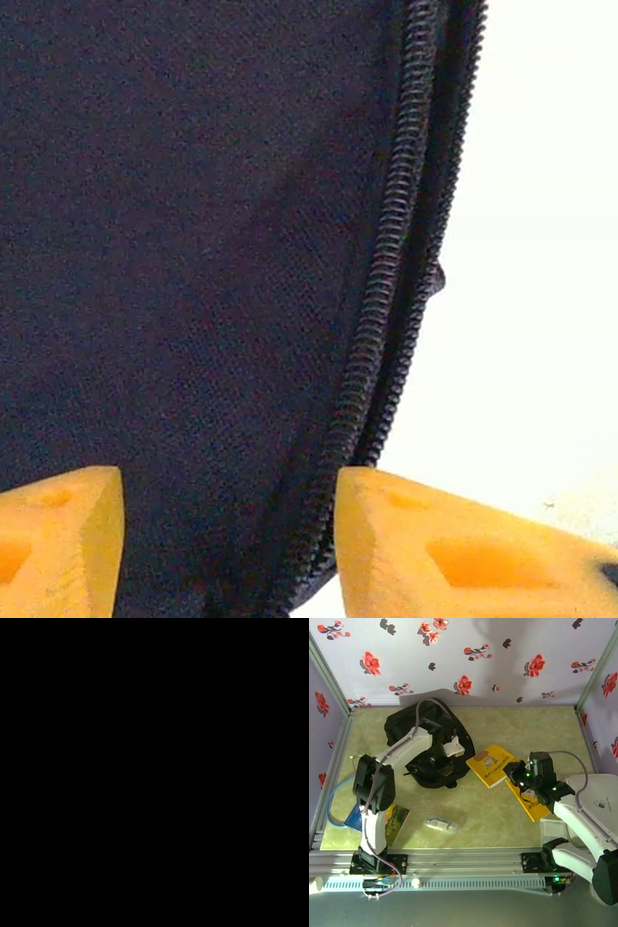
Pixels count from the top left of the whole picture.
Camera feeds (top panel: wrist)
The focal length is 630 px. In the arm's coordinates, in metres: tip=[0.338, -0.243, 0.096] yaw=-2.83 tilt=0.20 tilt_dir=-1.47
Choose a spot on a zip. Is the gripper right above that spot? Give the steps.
Zip: at (388, 264)
Spot straight below the gripper: (220, 330)
Error right in the image ≈ 0.029 m
Error up in the image ≈ 0.023 m
Image right, in the arm's axes = (cos(yaw), sin(yaw)) = (cos(-2.83), sin(-2.83)) = (-0.952, -0.307)
Image up, in the arm's axes = (-sin(yaw), cos(yaw)) = (0.307, -0.952)
Move = error right × image right + error up × image up = 0.029 × (-0.952, -0.307) + 0.023 × (0.307, -0.952) = (-0.021, -0.031) m
New position = tip + move = (0.338, -0.243) + (-0.021, -0.031) = (0.317, -0.274) m
Distance to move = √((-0.021)² + (-0.031)²) = 0.037 m
Lined up (within 0.02 m)? 0.037 ≥ 0.02, so no
